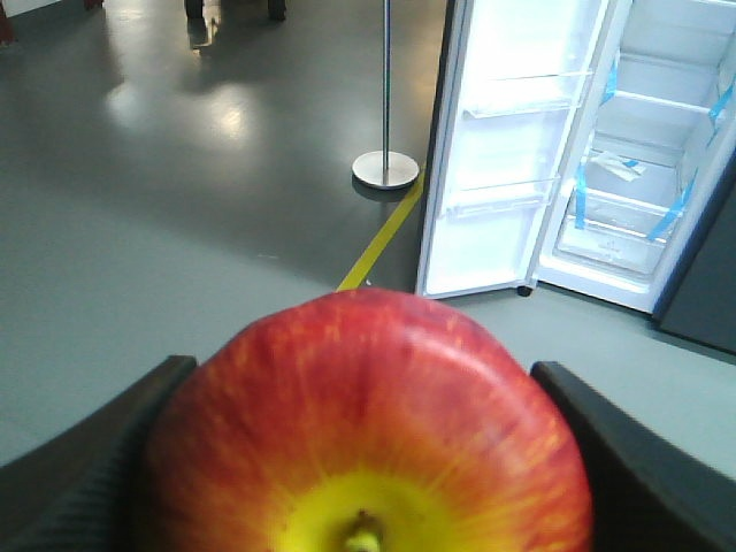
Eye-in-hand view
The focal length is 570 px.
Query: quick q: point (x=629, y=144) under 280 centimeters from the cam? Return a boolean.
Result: True
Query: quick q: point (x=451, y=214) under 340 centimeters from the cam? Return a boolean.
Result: True
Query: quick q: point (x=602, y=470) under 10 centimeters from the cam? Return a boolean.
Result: True
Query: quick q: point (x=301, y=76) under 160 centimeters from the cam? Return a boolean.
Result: False
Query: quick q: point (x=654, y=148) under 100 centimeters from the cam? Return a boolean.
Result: False
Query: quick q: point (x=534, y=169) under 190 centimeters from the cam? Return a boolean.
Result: True
